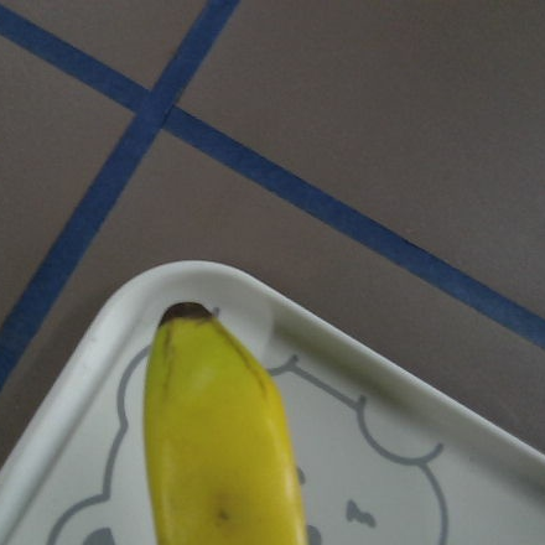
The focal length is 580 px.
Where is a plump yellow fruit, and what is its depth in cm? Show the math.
Position in the image: (224, 492)
Endpoints: (148, 462), (290, 442)
Span in the image = sqrt((290 - 148)^2 + (462 - 442)^2) = 143 px
Actual span ≈ 3.1 cm
Depth = focal length * actual span / span in the image = 580 * 3.1 / 143 = 12.6 cm
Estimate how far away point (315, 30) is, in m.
0.21
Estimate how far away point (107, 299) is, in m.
0.18
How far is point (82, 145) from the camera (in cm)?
19.2
